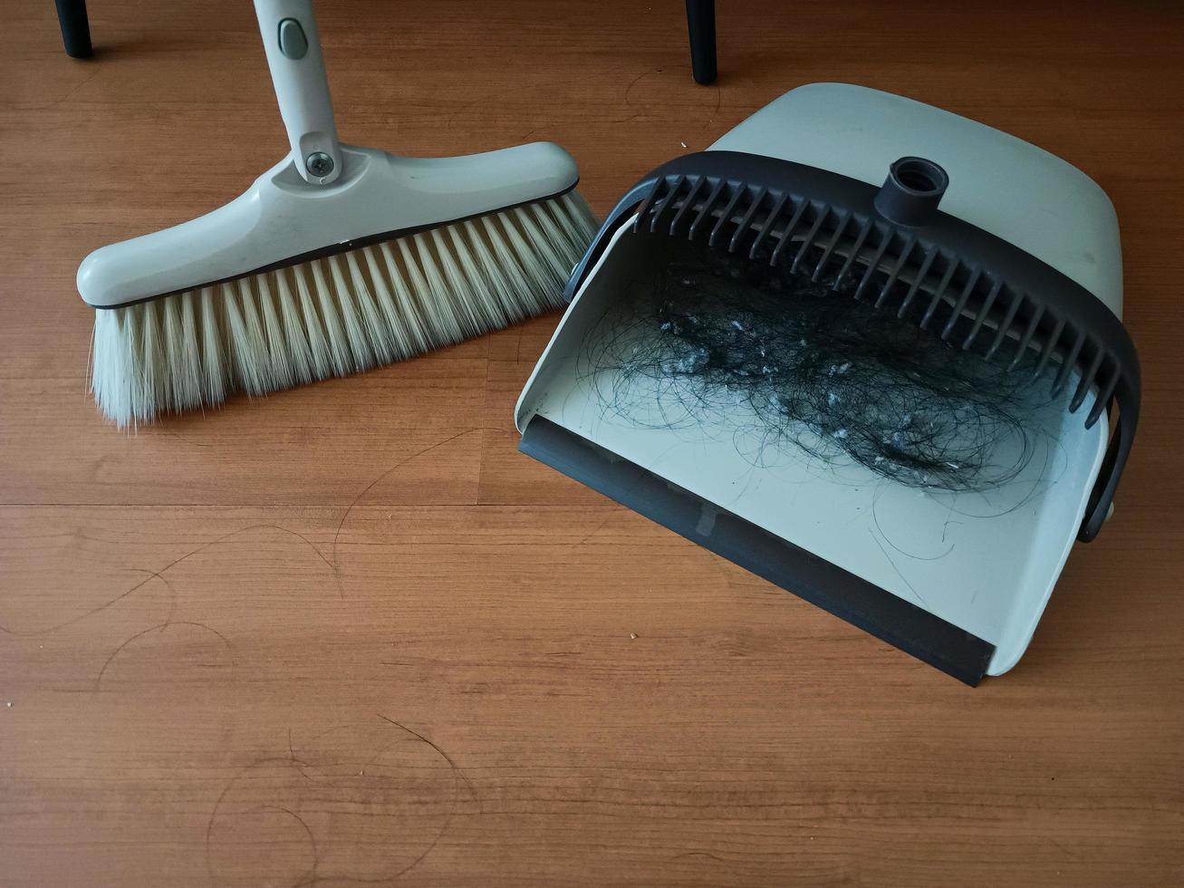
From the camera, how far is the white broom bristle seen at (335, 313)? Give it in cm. 74.9 centimetres
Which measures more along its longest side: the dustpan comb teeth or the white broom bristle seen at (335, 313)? The white broom bristle
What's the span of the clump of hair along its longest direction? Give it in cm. 21.4 centimetres
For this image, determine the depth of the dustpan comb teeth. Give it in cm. 63.1 centimetres
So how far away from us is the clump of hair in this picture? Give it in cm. 74.8 centimetres
